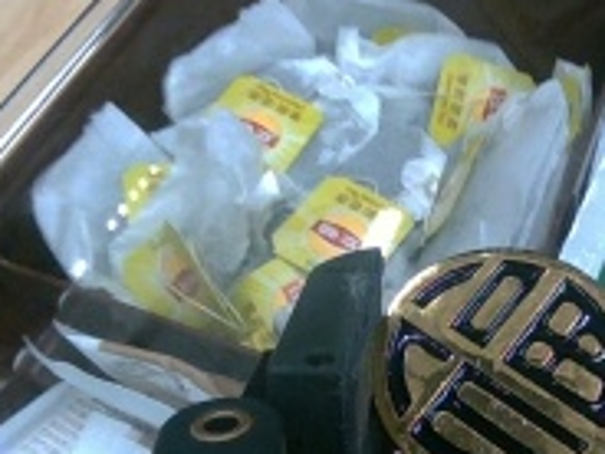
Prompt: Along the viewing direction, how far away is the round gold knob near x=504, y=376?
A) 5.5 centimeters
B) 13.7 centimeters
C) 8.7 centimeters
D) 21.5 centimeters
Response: C

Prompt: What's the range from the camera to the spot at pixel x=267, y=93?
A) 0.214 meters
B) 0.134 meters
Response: A

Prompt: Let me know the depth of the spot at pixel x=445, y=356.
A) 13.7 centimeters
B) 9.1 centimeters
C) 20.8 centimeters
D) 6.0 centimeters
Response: B

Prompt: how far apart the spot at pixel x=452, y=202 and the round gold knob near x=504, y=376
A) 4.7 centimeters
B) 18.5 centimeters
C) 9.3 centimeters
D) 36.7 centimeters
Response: C

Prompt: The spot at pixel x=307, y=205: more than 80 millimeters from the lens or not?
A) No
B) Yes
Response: B

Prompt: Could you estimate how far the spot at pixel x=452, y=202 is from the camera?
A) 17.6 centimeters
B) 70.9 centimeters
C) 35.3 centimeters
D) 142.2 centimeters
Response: A

